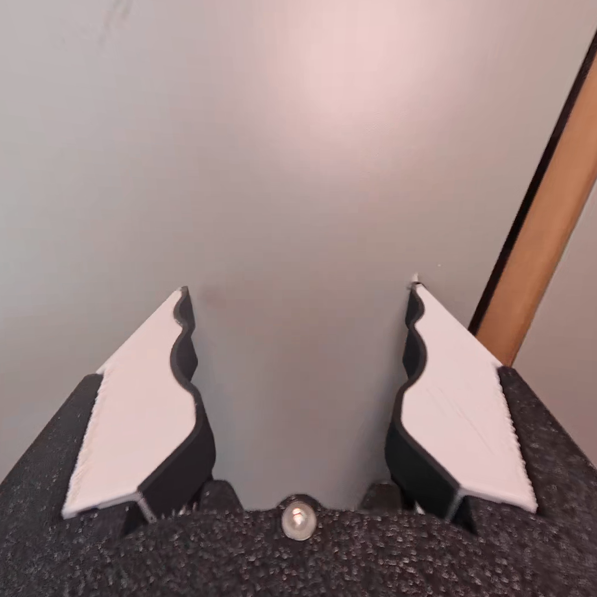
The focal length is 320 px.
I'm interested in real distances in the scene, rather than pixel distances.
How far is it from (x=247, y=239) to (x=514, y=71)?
137 mm

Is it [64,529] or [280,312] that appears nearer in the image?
[64,529]

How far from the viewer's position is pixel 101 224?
6.15 inches

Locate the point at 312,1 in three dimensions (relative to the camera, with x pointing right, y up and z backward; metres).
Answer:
(0.006, 0.128, -0.145)

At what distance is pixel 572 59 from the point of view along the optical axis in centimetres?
13.9

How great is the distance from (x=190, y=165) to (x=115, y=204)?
41 millimetres

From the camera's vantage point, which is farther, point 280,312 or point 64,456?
point 280,312

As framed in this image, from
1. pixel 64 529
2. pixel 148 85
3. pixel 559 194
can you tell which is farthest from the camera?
pixel 148 85

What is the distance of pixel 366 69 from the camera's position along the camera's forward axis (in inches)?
5.72

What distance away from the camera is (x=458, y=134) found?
144 millimetres

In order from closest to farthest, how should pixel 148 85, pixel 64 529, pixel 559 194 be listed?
pixel 64 529, pixel 559 194, pixel 148 85

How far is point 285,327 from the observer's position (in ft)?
0.503

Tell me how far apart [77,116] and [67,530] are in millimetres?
172

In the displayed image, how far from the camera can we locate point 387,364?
0.151m

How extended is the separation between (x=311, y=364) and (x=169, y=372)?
3.18 inches

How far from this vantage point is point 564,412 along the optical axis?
0.397 feet

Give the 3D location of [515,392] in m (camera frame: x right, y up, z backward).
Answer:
(0.055, -0.024, -0.078)

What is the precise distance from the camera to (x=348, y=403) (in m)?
0.153

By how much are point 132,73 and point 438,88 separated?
5.42 inches

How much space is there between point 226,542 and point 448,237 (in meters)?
0.143

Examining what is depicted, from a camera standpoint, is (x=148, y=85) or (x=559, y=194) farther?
(x=148, y=85)

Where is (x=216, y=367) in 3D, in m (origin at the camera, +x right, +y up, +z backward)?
(-0.041, -0.035, -0.157)

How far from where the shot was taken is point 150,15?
15.0 centimetres
